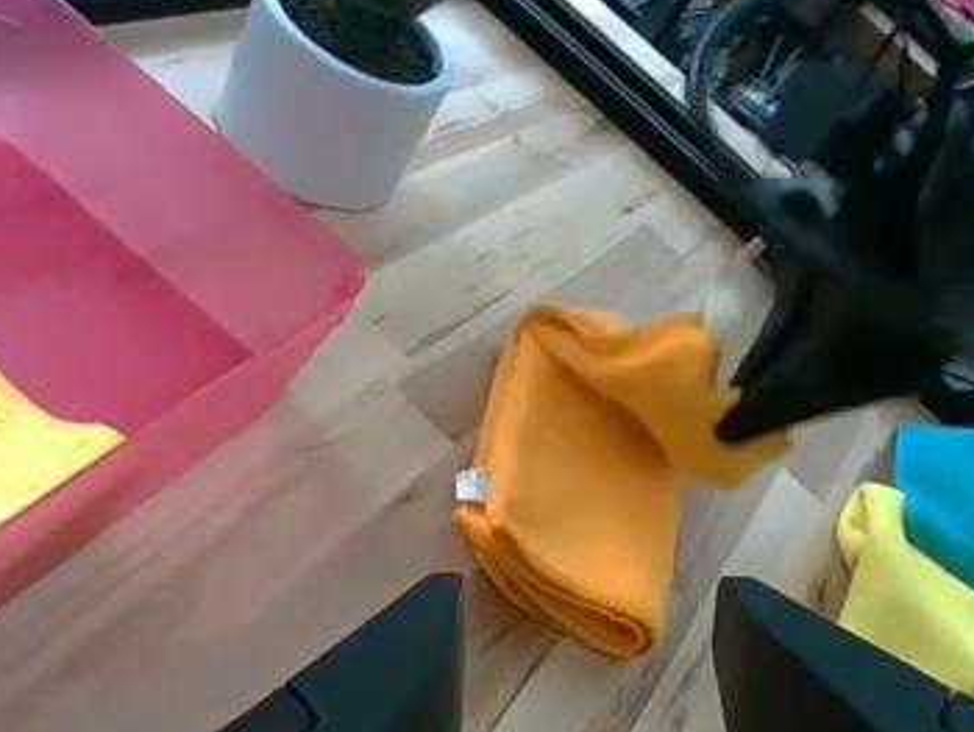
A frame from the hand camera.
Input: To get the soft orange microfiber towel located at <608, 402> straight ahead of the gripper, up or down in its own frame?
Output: down
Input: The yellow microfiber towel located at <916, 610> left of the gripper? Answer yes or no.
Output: no
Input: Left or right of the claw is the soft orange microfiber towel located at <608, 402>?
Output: right
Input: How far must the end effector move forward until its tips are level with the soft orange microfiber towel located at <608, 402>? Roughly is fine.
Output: about 0.29m
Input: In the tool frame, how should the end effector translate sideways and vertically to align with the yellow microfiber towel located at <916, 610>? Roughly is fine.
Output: right 0.18m; down 0.16m
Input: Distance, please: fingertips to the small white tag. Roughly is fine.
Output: about 0.26m
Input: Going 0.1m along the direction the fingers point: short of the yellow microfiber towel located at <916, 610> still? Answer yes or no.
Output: yes
